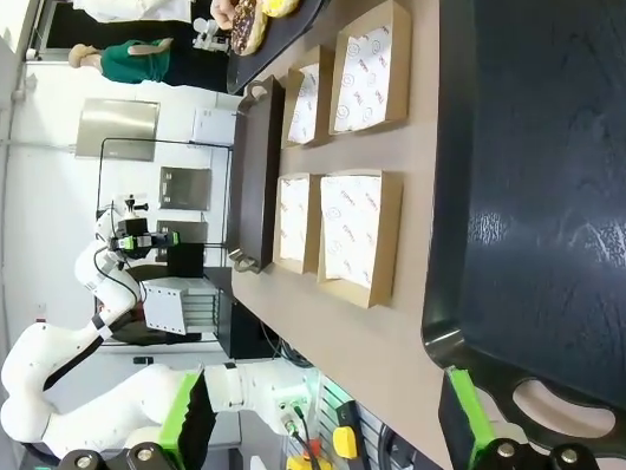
the spot at [588, 87] further from lens than the spot at [313, 409]
Answer in JSON. Answer: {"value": false}
What distance is the spot at [586, 255] from the camera at in meters? Answer in JSON. Answer: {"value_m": 0.239}
How far away does the spot at [495, 318] sit from the point where this was shot in meters? Answer in JSON. Answer: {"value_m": 0.310}
please estimate depth for the spot at [585, 415]
Give it in meters. Answer in JSON. Answer: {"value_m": 0.221}
At what distance from the camera does the spot at [494, 326] appear in meters? Answer in JSON. Answer: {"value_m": 0.311}
Depth of the spot at [601, 347] from the viewer in meters? Answer in JSON. Answer: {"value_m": 0.222}
